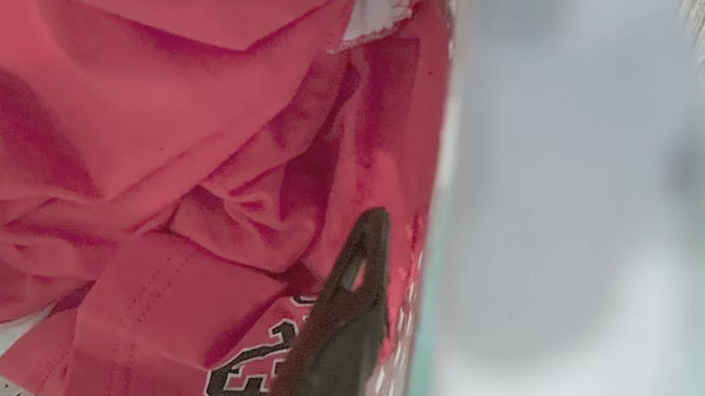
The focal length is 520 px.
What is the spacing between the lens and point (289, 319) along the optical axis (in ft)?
0.594

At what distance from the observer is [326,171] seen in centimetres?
17.0

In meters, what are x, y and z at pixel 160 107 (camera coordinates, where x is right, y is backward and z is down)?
(-0.049, -0.135, -0.023)

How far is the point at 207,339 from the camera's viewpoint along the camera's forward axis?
0.572 ft

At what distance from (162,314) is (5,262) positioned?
0.199 feet

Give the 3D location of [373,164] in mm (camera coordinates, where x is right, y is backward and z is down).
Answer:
(7, -164, -11)

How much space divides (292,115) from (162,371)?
0.304 feet

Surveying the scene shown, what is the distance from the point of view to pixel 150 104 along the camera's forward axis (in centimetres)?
13.4

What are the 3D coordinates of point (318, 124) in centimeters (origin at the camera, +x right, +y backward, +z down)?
(-1.0, -15.6, -2.2)

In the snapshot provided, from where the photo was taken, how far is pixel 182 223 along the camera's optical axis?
0.564 ft

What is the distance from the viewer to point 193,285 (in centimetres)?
17.5

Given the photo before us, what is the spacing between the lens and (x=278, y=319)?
0.181 m

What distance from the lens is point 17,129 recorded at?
5.82 inches

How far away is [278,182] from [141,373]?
7.5cm

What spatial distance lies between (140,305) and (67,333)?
0.125 feet

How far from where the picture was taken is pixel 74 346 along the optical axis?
0.175m

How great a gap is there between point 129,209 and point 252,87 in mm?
66

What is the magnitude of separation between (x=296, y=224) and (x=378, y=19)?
7.2 cm
